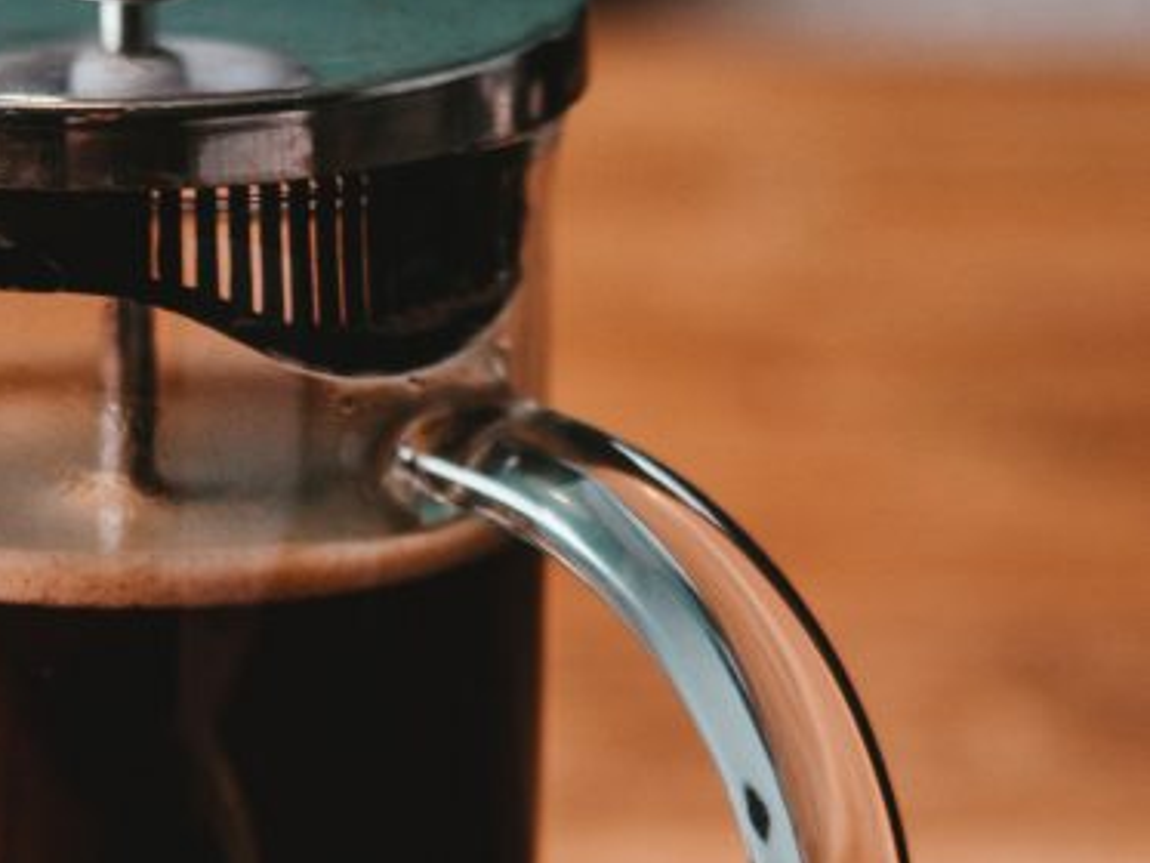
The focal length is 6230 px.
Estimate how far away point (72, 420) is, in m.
0.658
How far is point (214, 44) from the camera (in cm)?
63.8
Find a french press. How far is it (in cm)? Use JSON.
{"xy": [183, 682], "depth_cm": 64.4}
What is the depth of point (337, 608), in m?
0.648
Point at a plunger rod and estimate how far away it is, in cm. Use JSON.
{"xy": [127, 396], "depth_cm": 65.5}
